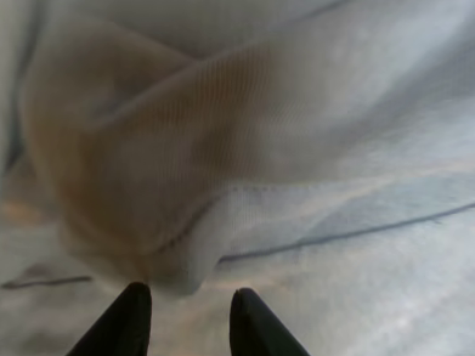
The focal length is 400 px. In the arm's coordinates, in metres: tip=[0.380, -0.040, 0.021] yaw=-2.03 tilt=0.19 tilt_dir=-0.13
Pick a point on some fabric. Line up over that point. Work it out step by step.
Fabric: at (273, 119)
Going straight down, the gripper lands at: (195, 258)
Offset right in the picture: about 0.020 m
Offset up in the picture: about 0.041 m
Picture right, in the arm's axes = (cos(yaw), sin(yaw)) = (cos(-2.03), sin(-2.03)) = (-0.443, -0.896)
Picture up, in the arm's axes = (-sin(yaw), cos(yaw)) = (0.896, -0.443)
Move = offset right * picture right + offset up * picture up = 0.020 * (-0.443, -0.896) + 0.041 * (0.896, -0.443) = (0.028, -0.036) m
Goal = tip + move = (0.380, -0.040) + (0.028, -0.036) = (0.408, -0.076) m
Length of the move = sqrt(0.028^2 + (-0.036)^2) = 0.046 m
Already lined up (within 0.02 m)? 0.046 >= 0.02, so no
